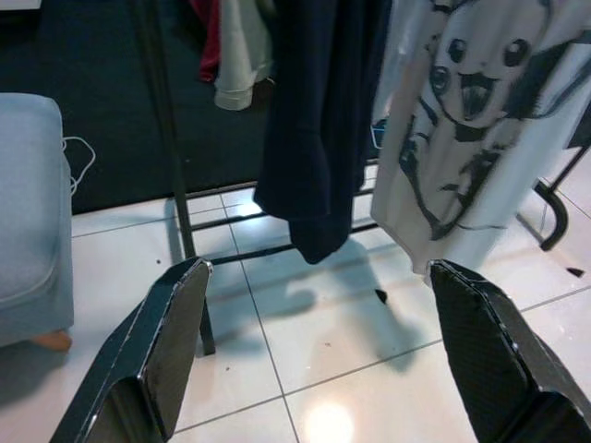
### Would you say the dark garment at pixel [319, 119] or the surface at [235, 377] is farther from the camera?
The surface at [235, 377].

